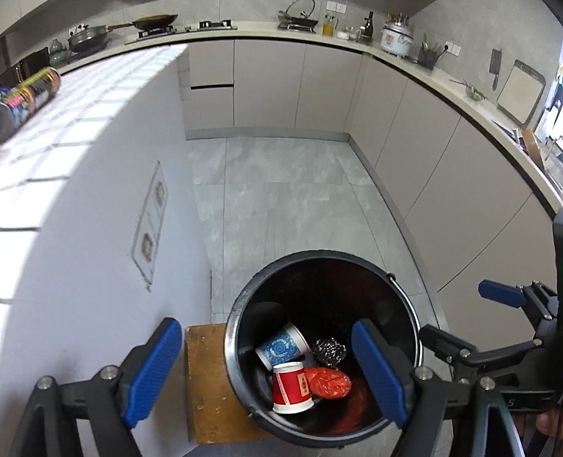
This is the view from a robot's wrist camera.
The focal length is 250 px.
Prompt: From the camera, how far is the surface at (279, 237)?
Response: 120.4 cm.

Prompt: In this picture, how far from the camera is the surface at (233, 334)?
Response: 24.4 cm.

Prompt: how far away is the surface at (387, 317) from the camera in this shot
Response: 31.6 cm.

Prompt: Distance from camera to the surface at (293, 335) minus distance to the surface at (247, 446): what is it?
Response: -18.3 cm.

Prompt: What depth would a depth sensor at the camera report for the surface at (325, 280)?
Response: 35.7 cm.

